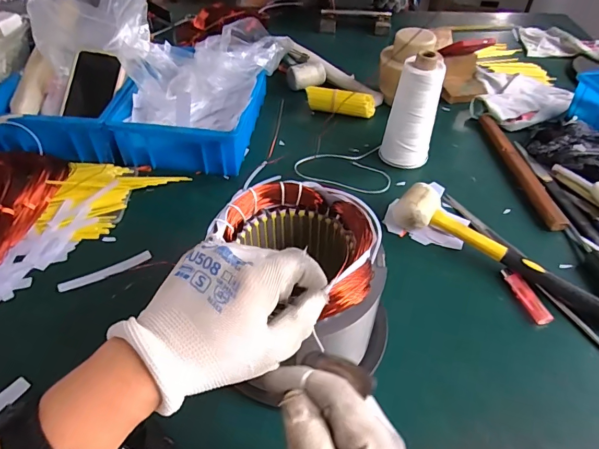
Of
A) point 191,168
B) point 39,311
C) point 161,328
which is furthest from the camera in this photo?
point 191,168

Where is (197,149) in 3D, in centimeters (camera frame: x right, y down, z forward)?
(-15.0, -11.1, 61.5)

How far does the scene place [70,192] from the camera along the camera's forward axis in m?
0.599

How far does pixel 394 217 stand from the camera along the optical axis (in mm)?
578

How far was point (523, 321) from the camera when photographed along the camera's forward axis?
0.486m

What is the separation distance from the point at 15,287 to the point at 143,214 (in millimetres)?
175

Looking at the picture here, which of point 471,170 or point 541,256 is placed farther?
point 471,170

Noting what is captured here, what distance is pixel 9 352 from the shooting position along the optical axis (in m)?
0.464

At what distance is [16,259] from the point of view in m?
0.525

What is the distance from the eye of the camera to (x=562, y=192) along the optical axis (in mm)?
640

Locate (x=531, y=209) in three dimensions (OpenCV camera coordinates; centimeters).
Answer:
(33.9, -2.2, 61.1)

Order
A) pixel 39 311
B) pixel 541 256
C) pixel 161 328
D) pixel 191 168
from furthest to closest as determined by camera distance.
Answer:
pixel 191 168
pixel 541 256
pixel 39 311
pixel 161 328

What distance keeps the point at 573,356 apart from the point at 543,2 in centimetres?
235.5

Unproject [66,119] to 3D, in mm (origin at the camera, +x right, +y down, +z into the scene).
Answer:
(-350, -157, 628)

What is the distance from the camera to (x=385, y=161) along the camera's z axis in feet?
2.286

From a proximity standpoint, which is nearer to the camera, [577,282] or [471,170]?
[577,282]

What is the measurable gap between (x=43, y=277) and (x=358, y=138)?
0.575 metres

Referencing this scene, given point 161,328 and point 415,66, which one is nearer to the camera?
point 161,328

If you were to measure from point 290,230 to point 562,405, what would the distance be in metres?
0.326

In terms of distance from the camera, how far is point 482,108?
790 millimetres

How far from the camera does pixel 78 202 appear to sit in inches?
23.28

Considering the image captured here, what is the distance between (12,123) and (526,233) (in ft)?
2.482

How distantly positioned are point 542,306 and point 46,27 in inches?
31.99
